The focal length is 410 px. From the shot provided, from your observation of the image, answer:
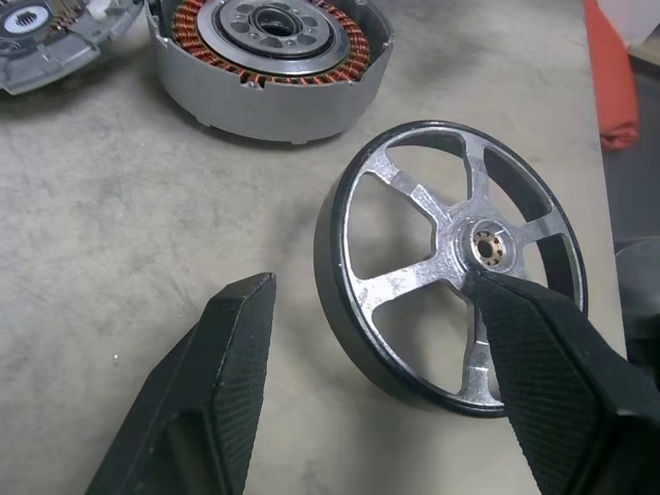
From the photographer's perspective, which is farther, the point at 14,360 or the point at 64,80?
the point at 64,80

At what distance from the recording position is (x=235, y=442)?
0.07 meters

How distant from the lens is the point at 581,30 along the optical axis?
0.26m

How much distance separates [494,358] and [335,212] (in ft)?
0.17

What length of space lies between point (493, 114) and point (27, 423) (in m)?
0.19

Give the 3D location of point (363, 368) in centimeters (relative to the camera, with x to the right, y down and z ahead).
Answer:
(0.7, 2.4, 8.4)

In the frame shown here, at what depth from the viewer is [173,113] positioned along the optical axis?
0.13m

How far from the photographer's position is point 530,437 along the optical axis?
7.4 centimetres

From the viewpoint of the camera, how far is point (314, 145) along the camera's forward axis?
13.6cm

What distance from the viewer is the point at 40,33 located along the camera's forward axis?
0.12 metres

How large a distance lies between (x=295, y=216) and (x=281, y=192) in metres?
0.01

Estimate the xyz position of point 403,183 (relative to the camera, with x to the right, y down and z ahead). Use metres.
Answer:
(0.021, -0.019, 0.115)

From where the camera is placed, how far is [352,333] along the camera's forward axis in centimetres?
7.9

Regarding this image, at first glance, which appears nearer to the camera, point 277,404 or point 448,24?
point 277,404

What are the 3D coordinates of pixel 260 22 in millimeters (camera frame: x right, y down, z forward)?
(-24, -80, 140)

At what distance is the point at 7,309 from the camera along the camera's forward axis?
0.293ft

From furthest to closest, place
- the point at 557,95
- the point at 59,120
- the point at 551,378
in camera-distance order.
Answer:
the point at 557,95 → the point at 59,120 → the point at 551,378

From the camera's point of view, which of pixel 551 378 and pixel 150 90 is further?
pixel 150 90

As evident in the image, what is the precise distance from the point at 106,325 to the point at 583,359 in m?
0.09

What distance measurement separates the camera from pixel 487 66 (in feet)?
0.67

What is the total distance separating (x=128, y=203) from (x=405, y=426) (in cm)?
9.3

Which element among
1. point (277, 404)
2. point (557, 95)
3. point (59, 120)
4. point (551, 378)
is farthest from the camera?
point (557, 95)

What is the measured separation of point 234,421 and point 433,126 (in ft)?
0.30
